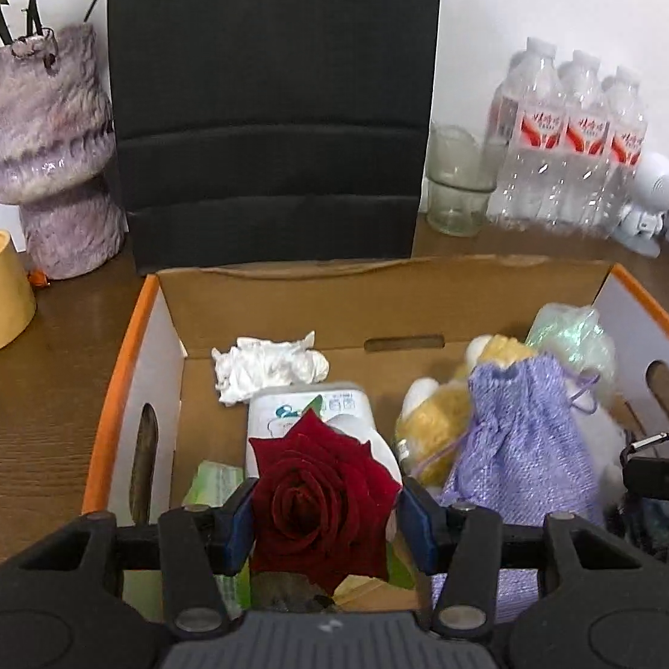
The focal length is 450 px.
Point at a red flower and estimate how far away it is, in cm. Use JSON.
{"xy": [322, 500], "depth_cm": 12.5}
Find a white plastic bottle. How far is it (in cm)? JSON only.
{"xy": [526, 119], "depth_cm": 37.0}
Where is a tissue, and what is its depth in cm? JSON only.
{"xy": [259, 364], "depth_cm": 23.9}
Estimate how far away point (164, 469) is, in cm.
22.4
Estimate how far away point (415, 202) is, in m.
0.366
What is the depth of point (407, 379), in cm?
29.4
